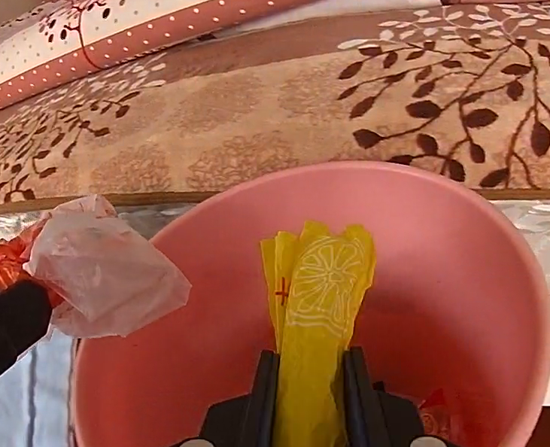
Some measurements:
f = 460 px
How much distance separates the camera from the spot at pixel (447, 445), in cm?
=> About 7.5 centimeters.
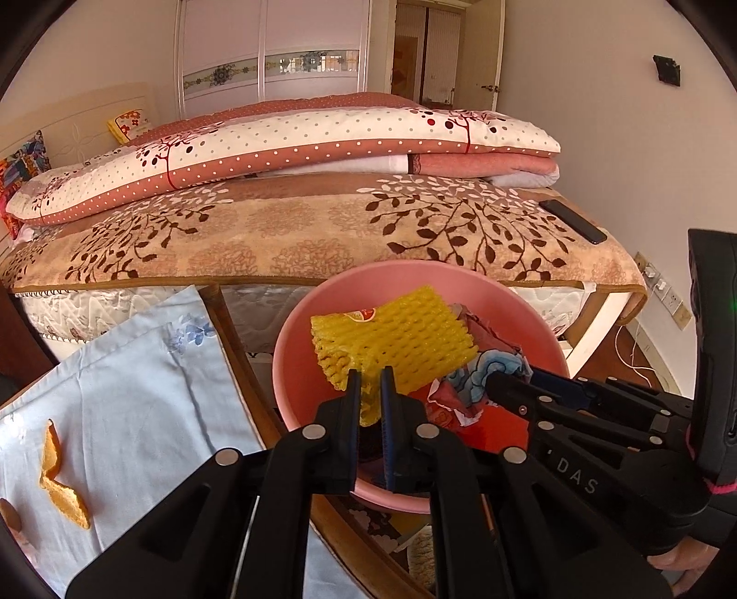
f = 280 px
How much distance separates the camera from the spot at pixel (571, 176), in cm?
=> About 128.1 centimeters.
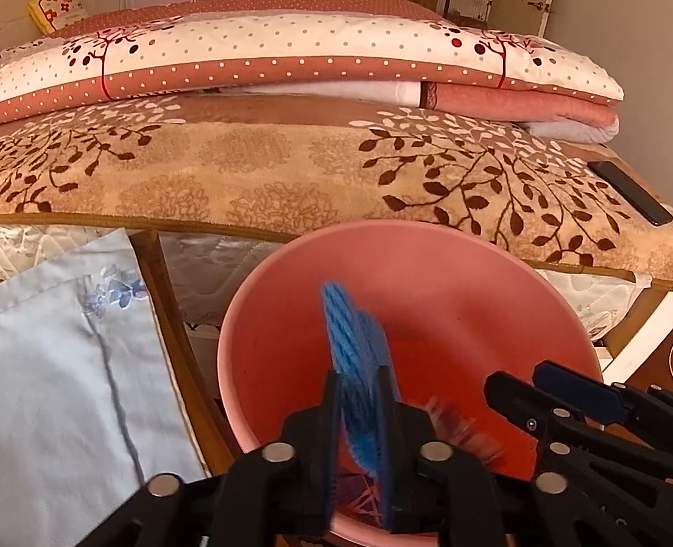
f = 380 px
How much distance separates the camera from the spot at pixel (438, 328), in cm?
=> About 31.8 centimeters.
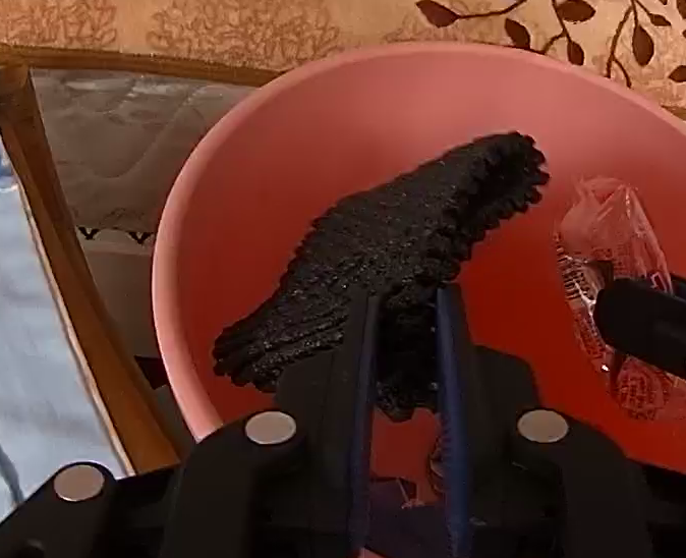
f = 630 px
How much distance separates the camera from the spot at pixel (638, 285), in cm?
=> About 14.7 centimeters.
